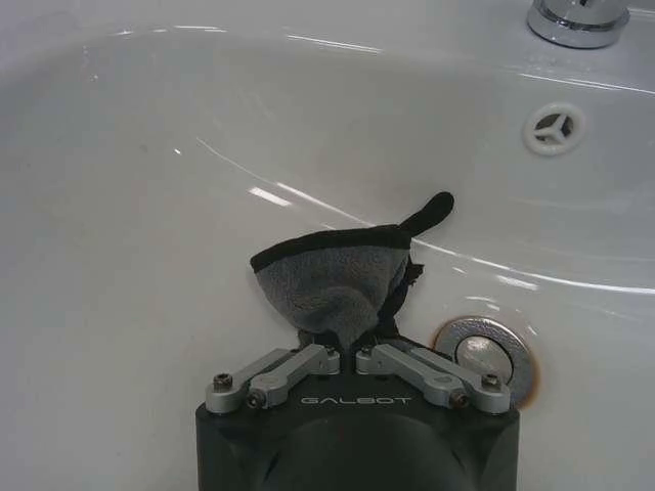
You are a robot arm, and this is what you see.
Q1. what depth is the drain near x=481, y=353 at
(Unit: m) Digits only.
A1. 0.230

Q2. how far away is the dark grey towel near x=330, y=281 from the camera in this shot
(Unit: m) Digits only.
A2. 0.197

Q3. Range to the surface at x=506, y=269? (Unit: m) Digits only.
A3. 0.244

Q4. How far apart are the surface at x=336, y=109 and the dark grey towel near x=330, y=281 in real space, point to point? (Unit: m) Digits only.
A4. 0.108

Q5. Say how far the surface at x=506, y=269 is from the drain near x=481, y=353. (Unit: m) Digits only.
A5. 0.054

